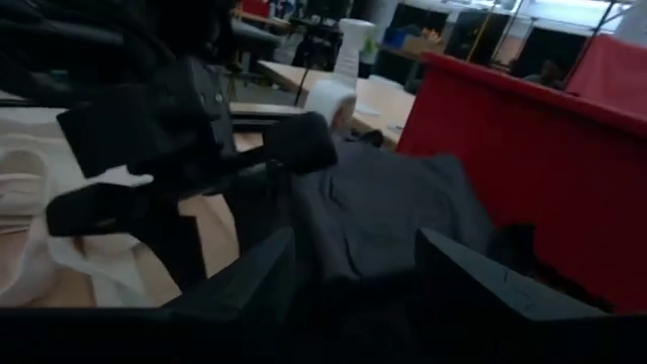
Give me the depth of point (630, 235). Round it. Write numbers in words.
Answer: Thirty-six centimetres
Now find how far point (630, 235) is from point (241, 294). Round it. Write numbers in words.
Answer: Forty-seven centimetres
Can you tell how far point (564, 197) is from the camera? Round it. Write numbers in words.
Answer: Forty-one centimetres
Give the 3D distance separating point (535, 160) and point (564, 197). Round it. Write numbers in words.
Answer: Six centimetres
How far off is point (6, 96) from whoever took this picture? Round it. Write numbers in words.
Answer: Forty-four centimetres
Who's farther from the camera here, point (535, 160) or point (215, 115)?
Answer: Point (535, 160)
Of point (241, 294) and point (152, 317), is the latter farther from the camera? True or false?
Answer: False
